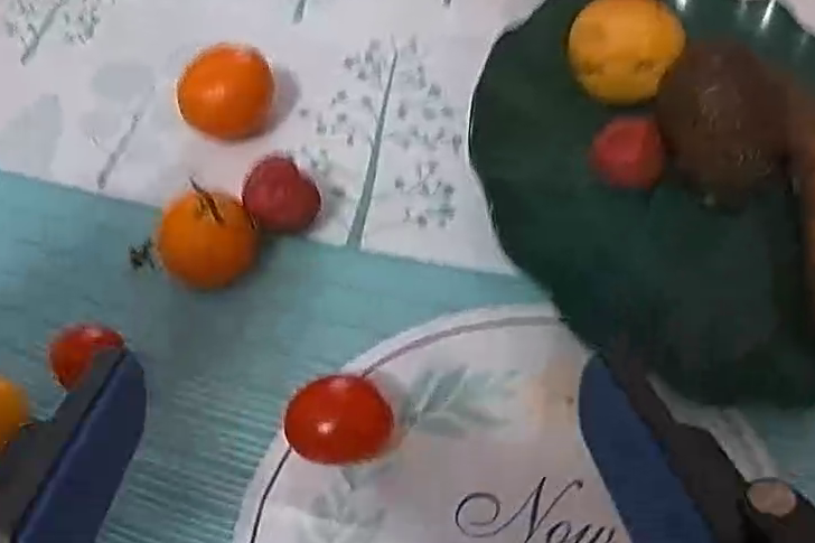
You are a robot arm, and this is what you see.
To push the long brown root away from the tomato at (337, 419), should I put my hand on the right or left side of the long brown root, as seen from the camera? Left
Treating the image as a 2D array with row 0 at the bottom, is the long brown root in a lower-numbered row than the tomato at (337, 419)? No
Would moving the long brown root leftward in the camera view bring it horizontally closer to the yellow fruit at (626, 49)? Yes
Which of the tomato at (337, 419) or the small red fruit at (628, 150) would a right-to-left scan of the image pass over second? The tomato
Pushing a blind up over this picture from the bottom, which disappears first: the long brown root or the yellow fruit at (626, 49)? The long brown root
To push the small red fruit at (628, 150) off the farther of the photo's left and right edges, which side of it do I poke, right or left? Right
